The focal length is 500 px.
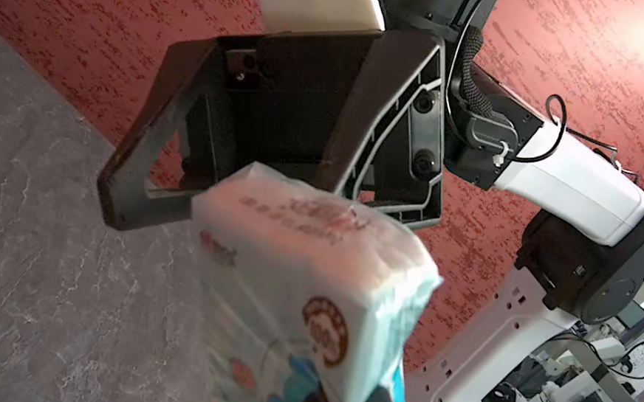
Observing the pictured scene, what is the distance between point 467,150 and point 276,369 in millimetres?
210

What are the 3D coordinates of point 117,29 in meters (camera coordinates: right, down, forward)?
(-0.305, -0.245, 0.737)

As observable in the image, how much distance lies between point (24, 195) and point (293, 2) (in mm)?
459

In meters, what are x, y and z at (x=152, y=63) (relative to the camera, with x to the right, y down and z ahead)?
(-0.258, -0.200, 0.755)

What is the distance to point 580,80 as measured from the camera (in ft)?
2.503

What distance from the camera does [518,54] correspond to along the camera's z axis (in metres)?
0.749

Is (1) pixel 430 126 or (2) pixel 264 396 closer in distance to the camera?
(2) pixel 264 396

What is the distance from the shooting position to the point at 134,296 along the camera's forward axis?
1.882 ft

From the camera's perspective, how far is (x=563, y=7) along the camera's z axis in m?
0.724

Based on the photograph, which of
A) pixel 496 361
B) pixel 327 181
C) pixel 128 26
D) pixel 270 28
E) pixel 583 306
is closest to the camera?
pixel 327 181

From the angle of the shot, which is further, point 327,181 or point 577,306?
point 577,306

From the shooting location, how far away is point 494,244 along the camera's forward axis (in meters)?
0.853

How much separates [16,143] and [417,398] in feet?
1.671

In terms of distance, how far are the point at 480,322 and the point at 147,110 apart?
43.3 cm

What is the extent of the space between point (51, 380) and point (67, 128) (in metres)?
0.347

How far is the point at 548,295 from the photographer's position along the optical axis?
46.3cm

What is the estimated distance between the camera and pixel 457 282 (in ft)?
2.880

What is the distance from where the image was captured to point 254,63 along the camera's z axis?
19.2cm

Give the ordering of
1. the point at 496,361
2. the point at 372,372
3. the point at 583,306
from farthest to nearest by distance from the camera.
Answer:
the point at 496,361
the point at 583,306
the point at 372,372

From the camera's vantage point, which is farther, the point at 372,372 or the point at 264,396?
the point at 264,396

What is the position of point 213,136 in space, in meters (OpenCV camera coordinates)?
(-0.042, -0.025, 0.194)

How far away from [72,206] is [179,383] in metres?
0.220

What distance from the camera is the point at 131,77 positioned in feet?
2.500
